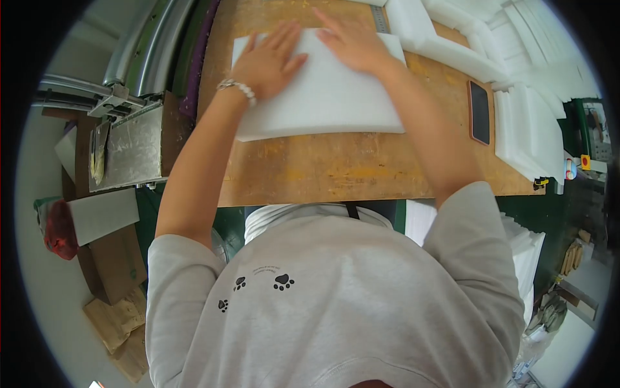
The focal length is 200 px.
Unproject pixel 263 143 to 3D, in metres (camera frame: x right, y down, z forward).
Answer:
(-0.096, -0.113, 0.338)

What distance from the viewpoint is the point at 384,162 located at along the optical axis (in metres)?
0.356

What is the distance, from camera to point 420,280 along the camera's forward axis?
166mm

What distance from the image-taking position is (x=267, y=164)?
1.137ft

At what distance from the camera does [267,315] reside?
0.491ft

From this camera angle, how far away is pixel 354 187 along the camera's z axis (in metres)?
0.360

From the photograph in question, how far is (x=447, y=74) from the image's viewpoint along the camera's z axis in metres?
0.325

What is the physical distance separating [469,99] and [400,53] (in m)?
0.245

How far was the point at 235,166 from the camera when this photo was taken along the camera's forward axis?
34.3cm

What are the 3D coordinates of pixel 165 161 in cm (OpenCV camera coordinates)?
(-24.6, -7.2, 24.8)

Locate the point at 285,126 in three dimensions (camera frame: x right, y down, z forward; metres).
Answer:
(-0.048, -0.121, 0.280)

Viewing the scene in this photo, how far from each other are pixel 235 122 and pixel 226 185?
0.154 meters

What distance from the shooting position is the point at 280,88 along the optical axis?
248 millimetres

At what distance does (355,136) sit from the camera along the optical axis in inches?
13.61

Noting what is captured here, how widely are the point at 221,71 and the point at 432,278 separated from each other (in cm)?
48.8
